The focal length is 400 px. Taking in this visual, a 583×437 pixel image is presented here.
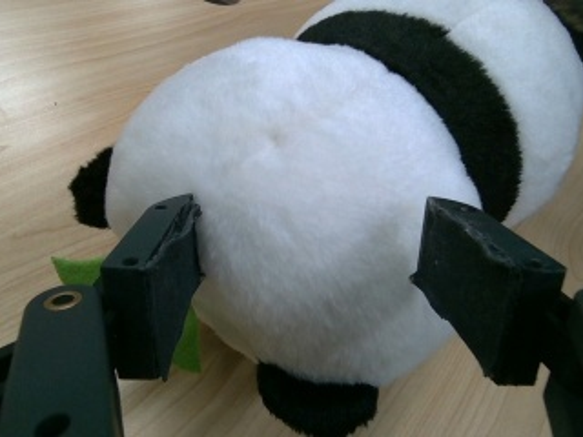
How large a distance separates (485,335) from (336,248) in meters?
0.045

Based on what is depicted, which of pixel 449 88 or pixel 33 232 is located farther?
pixel 33 232

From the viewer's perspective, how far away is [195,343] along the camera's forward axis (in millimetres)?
149

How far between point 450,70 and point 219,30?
255 mm

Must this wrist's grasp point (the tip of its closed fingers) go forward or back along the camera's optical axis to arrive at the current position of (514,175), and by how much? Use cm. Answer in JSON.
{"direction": "forward", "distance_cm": 4.0}

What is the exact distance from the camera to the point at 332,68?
12.9cm

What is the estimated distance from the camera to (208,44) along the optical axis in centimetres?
32.1

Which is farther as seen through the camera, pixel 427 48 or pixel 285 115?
pixel 427 48

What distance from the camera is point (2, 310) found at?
6.17 inches

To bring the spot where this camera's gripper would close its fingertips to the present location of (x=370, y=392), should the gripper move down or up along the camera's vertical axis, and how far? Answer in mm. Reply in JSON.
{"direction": "down", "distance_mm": 48}

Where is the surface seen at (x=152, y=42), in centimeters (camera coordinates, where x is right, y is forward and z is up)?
(-11.0, 30.2, 13.8)

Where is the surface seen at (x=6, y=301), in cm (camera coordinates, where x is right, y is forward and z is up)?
(-12.1, 15.9, -3.5)

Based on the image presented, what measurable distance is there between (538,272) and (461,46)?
11.3cm

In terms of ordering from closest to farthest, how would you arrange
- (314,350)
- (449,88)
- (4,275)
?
1. (314,350)
2. (449,88)
3. (4,275)

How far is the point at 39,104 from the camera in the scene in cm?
23.0

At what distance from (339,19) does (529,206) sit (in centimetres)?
11.2

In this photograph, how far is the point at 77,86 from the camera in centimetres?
24.9

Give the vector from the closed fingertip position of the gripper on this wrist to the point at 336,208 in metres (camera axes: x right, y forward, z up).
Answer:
(0.009, 0.000, 0.009)

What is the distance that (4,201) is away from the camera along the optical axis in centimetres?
18.6

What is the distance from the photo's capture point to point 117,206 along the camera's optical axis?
5.08 inches

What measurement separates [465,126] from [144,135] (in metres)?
0.111

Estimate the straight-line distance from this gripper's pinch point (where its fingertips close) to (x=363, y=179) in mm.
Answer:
25

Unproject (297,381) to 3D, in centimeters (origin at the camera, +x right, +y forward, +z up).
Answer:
(0.2, 12.4, -5.1)

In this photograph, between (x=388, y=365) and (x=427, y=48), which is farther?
(x=427, y=48)

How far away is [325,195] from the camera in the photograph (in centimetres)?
11.3

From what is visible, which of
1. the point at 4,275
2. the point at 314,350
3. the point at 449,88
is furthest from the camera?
the point at 4,275

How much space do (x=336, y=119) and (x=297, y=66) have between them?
22 millimetres
